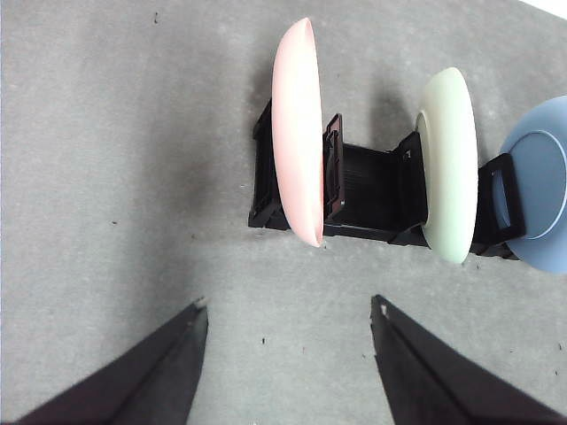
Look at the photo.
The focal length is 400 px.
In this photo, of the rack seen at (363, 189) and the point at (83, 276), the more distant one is the rack seen at (363, 189).
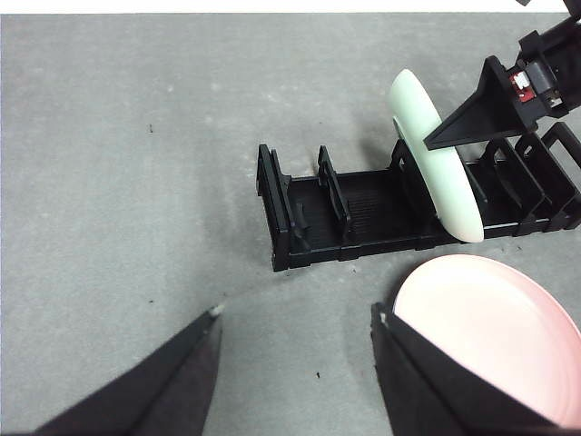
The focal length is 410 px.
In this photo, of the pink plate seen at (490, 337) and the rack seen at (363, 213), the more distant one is the rack.
